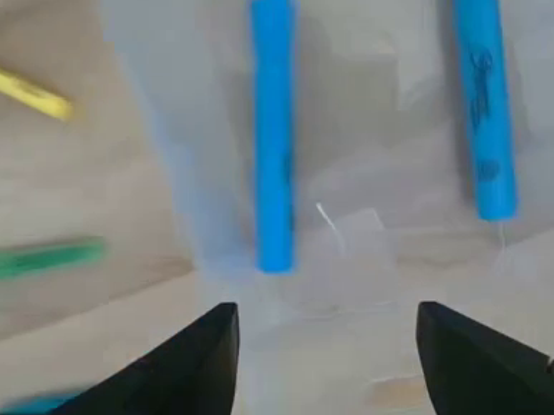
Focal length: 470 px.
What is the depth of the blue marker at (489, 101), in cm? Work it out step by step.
Real size ≈ 1.6 cm
Edge pixels: (467, 104), (508, 99)
Size in pixels = √((508 − 467)² + (104 − 99)²) = 41 px
Distance = focal length × real size / size in pixels = 470 × 1.6 / 41 = 18.3 cm
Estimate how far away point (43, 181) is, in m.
0.22
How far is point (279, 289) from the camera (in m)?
0.24
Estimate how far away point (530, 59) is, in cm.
20.0
